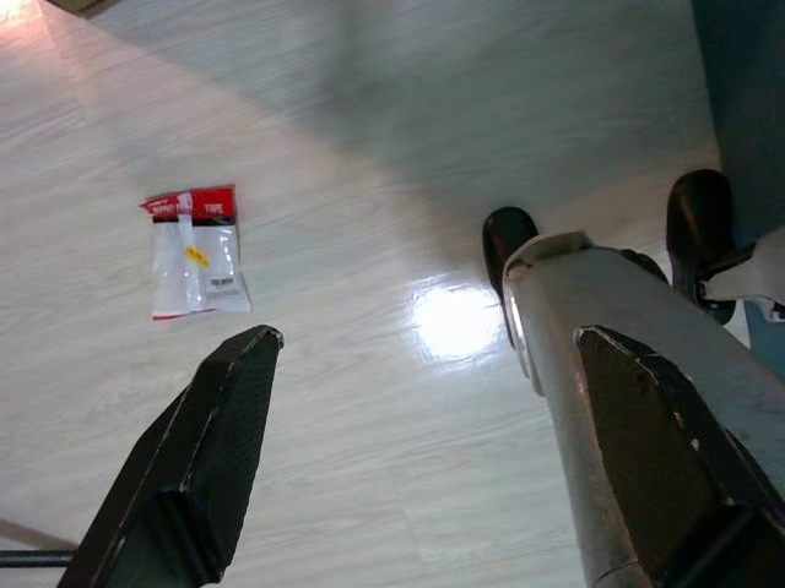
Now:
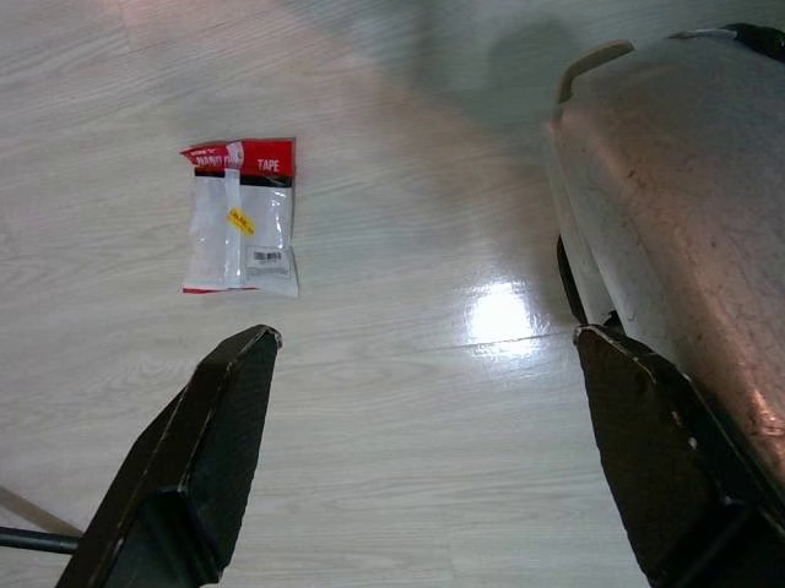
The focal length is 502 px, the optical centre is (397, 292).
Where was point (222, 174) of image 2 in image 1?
[176, 219]
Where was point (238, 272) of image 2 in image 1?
[198, 298]
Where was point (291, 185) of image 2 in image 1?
[234, 223]
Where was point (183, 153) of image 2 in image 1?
[141, 206]
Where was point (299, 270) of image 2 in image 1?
[249, 290]
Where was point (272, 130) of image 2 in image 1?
[214, 180]
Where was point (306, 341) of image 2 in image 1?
hidden
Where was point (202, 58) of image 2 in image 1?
[149, 127]
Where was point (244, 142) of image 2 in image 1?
[192, 192]
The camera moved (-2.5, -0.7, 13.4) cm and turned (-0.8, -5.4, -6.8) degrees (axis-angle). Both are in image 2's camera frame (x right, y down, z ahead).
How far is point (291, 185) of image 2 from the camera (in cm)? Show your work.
Match in image 1: (234, 223)
Lens distortion: small
Without the rotation = (234, 223) rotated by (0.8, 5.4, 6.8) degrees = (294, 202)
Parallax in y = 202 - 185 = 17 px
Pixels from centre = 202 - 292 = -90 px
Depth = (focal length * move down - pixels from centre * move ahead) / parallax = (502 * (-0.7) - (-90) * 13.4) / 17 = (-351.4 - (-1206)) / 17 = 854.6 / 17 = 50.3 cm
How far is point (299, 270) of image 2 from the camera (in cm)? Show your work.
Match in image 1: (249, 290)
Lens distortion: small
Without the rotation = (249, 290) rotated by (0.8, 5.4, 6.8) degrees = (301, 269)
Parallax in x = 301 - 299 = 2 px, too small to triangulate
Depth by eye ~ 53.3 cm
